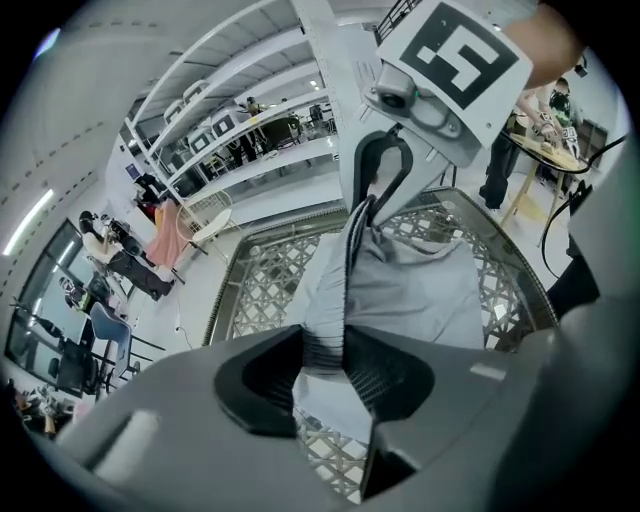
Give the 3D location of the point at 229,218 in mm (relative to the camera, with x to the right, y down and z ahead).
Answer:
(-740, -271, 1112)

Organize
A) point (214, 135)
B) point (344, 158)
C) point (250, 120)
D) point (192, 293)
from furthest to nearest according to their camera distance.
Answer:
point (192, 293)
point (214, 135)
point (250, 120)
point (344, 158)

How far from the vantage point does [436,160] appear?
0.296 feet

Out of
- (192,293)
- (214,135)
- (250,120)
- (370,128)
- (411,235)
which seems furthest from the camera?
(192,293)

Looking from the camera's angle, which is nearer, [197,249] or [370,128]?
[370,128]

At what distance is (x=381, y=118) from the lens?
0.317 ft

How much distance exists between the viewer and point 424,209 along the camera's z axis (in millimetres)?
299

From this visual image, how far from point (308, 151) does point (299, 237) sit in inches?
45.54

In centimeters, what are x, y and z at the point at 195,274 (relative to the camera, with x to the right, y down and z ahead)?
(-160.2, 30.2, 160.4)

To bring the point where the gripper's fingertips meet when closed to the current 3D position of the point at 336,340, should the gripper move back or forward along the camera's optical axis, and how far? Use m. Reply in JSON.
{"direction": "back", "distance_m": 0.024}

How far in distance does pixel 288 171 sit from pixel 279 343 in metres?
2.276

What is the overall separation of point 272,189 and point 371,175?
2.049m

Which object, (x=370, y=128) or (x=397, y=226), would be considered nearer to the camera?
(x=370, y=128)

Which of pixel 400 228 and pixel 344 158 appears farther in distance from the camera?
pixel 400 228

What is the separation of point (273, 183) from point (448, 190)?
204.8 centimetres

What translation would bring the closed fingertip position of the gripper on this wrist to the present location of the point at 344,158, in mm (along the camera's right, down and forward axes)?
(16, -143, 20)

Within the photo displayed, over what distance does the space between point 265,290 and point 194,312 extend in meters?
1.598

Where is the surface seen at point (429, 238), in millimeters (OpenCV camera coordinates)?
(217, -25, 255)

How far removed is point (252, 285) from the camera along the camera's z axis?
0.303 m

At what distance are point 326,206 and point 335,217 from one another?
1313 mm

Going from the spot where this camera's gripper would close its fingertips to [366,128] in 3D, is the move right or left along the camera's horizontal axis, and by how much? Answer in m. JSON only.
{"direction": "right", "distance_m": 0.034}

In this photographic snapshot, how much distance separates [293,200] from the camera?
1.601 meters

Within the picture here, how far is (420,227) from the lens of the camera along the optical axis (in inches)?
10.87

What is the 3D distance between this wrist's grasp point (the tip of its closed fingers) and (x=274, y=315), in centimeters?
17.4

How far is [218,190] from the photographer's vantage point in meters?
1.341

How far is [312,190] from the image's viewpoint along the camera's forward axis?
160.9 cm

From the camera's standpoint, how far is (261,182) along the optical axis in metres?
2.051
